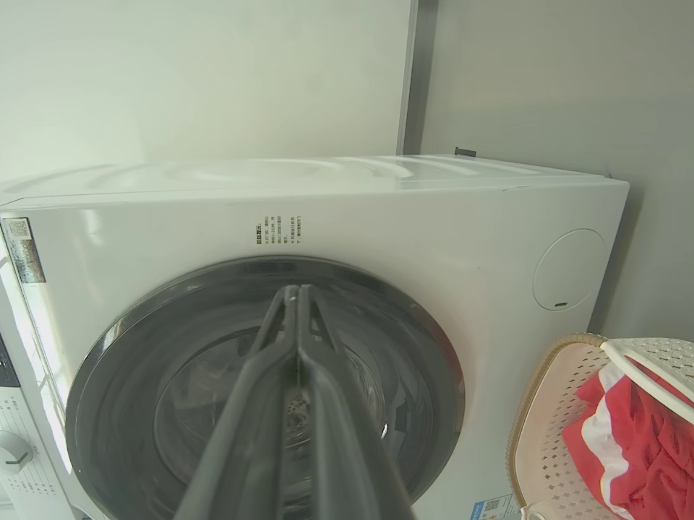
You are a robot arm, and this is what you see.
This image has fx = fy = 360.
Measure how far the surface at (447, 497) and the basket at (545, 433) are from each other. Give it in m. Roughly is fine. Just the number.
0.20

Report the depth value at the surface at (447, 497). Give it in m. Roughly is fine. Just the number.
0.55

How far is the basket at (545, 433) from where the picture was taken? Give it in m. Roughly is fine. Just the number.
0.47

